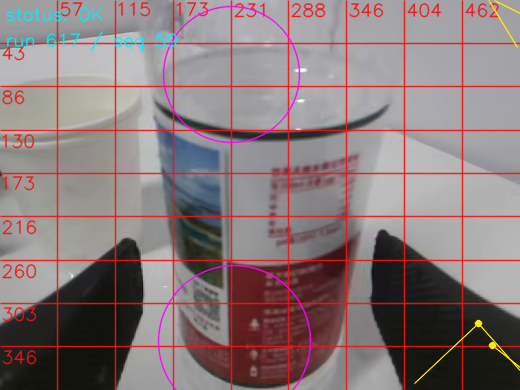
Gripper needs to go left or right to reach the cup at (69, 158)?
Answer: Left.
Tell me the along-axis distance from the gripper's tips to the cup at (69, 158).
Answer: Approx. 85 mm.
